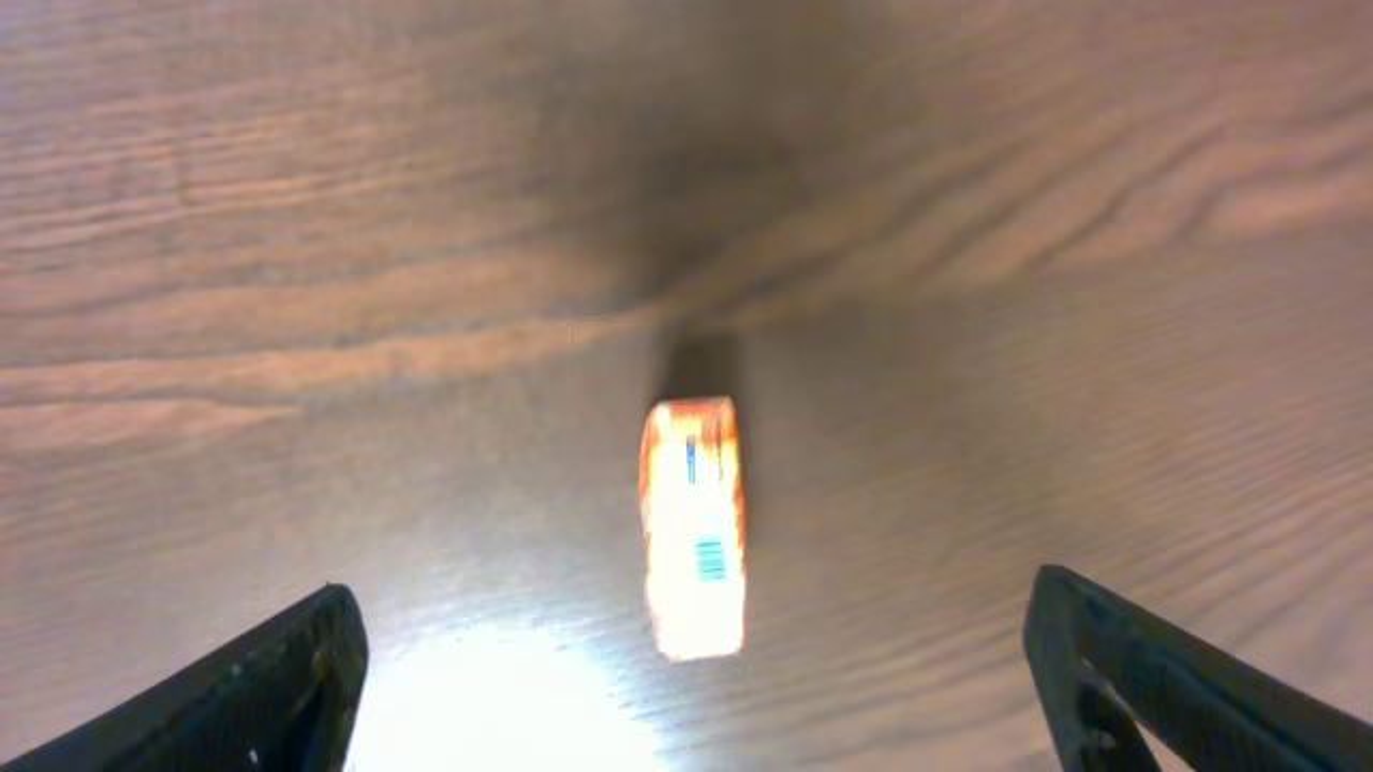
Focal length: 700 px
narrower than 4 cm, the orange-and-white packet? Yes or no?
Yes
how long is the orange-and-white packet
Tell me briefly.
Somewhere around 7.7 cm.
How far away from the viewer does the orange-and-white packet sit? Tell me briefly.
20.9 cm or so.
